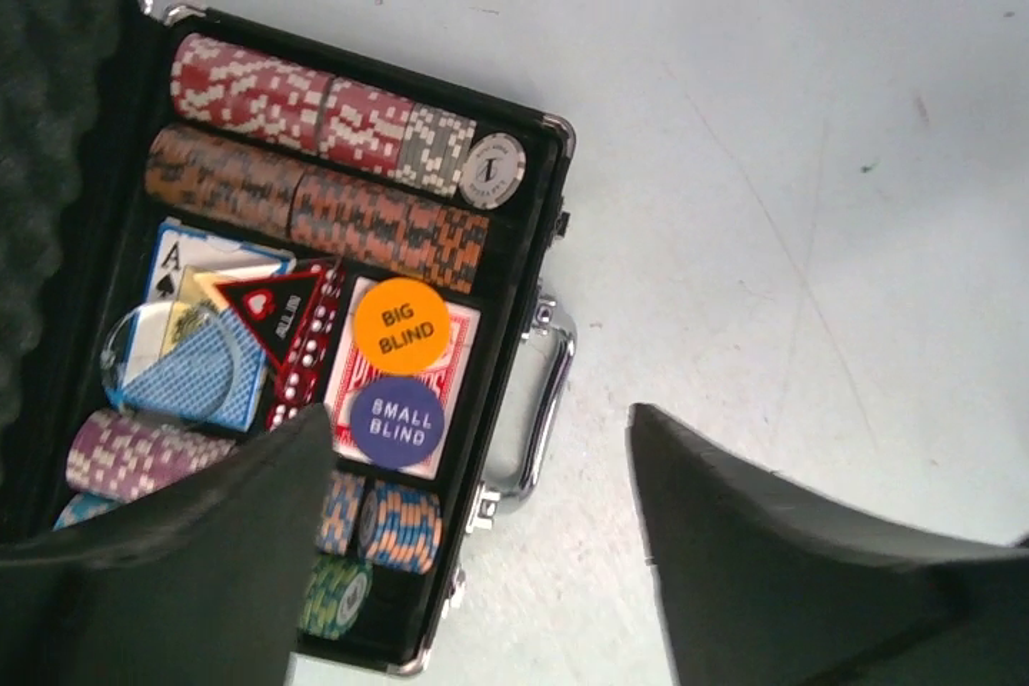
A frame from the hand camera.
<question>Can you tell whether the blue round button is broader than 0.02 m? (yes/no)</question>
<answer>yes</answer>
<question>Quick one: depth of the blue round button in m?</question>
<answer>~0.312 m</answer>
<question>What's the range from the camera to the case in m?</question>
<answer>~0.284 m</answer>
